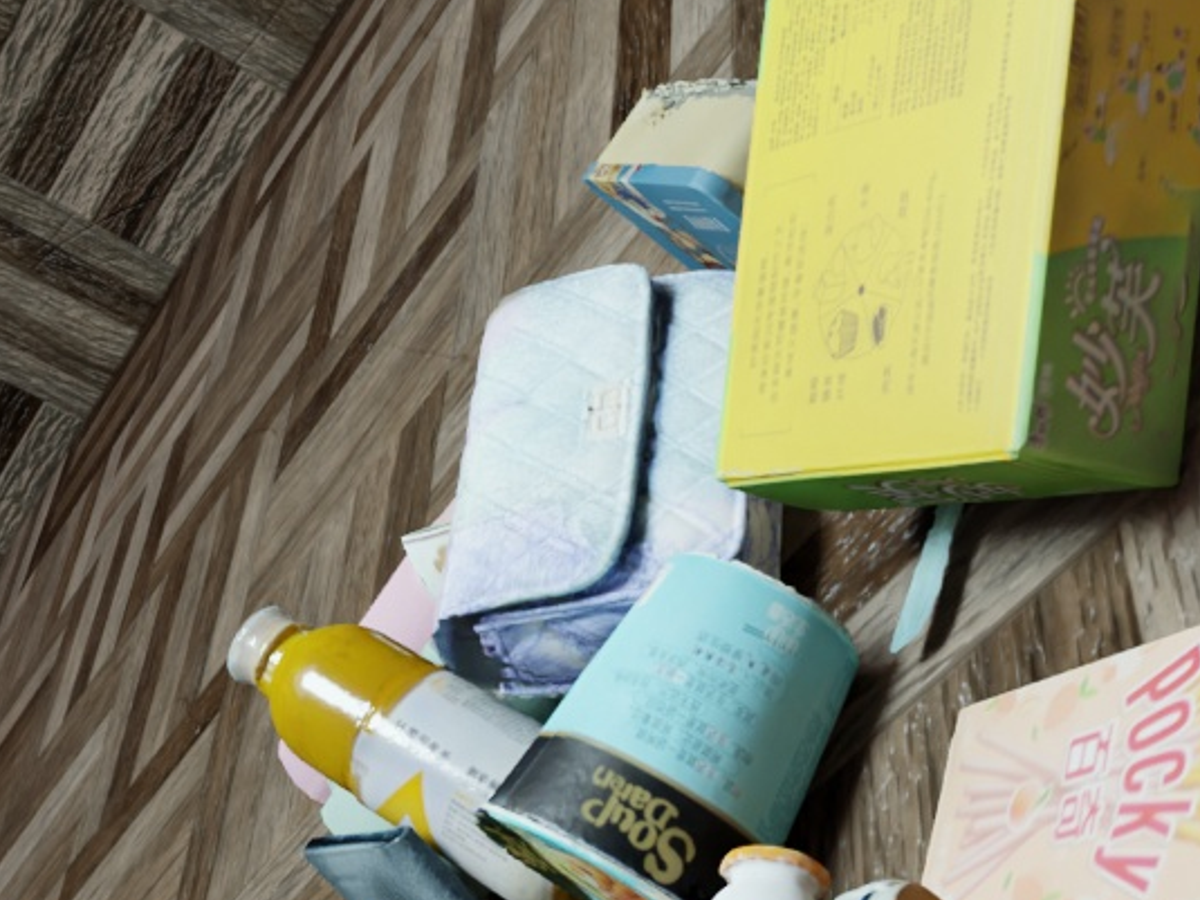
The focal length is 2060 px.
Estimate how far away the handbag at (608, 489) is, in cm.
85.2
